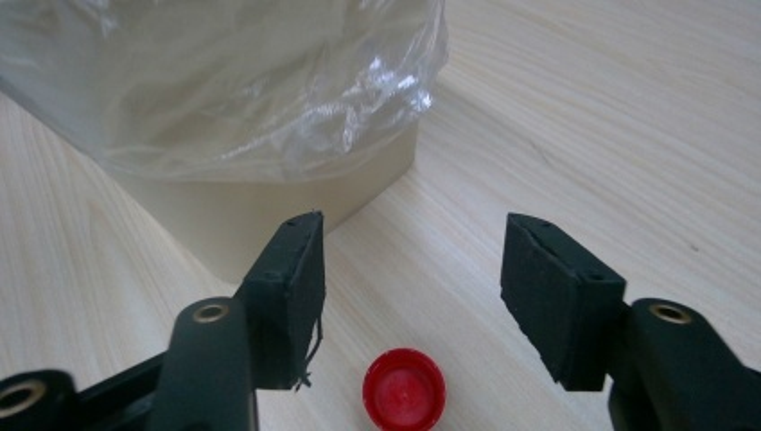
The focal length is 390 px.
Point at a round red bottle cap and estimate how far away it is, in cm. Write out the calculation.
Position in the image: (402, 387)
Endpoints: (363, 389), (444, 389)
Size in the image = 444 - 363 = 81 px
True size ≈ 3.2 cm
Depth = focal length × true size / size in the image = 390 × 3.2 / 81 = 15.4 cm
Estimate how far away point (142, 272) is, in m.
0.202
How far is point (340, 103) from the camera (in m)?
0.133
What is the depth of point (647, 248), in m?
0.196
